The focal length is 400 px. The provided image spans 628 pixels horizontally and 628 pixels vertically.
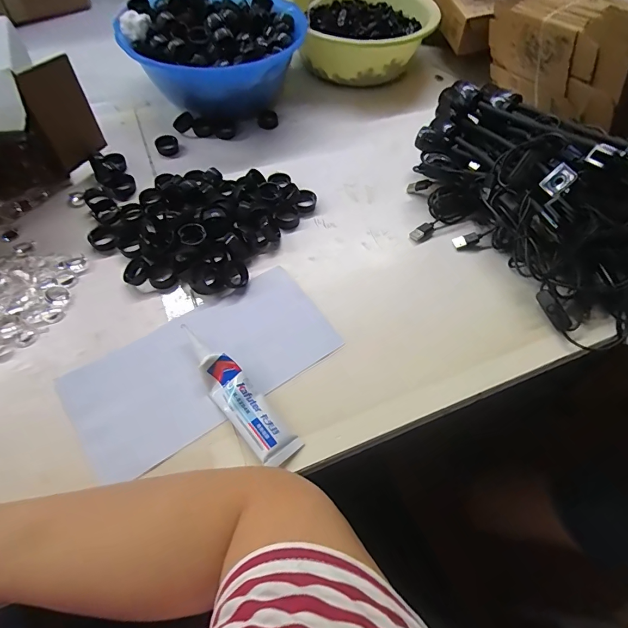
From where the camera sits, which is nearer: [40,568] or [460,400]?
[40,568]

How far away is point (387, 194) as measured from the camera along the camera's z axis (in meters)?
0.513

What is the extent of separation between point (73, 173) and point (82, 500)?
387 mm

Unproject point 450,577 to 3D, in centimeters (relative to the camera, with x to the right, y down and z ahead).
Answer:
(22.9, 44.1, 67.2)

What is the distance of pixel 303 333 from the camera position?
398mm

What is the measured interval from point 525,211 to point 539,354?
148mm

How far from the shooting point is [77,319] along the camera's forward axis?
39.0 centimetres

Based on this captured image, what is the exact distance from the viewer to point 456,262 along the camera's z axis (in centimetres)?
45.5

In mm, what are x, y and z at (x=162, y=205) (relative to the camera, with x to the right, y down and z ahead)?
(-172, -123, 455)

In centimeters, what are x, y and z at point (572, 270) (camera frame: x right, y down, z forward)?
(26.5, -4.5, 41.1)

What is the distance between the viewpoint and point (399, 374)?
1.241 feet

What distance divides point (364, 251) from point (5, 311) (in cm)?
36.6

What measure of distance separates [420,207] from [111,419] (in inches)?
16.00

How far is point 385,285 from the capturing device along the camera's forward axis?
17.21 inches

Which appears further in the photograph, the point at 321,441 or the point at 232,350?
the point at 232,350

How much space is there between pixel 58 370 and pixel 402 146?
0.488m

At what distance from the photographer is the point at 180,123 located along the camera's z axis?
0.546 metres

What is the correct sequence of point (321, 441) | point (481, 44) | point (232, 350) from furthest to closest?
point (481, 44), point (232, 350), point (321, 441)

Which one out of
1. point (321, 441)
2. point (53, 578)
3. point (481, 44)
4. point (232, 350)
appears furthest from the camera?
point (481, 44)

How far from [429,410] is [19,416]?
34.9 cm

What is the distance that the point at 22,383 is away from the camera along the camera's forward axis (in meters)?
0.347

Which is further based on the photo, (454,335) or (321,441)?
(454,335)

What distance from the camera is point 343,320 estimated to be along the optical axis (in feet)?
1.364
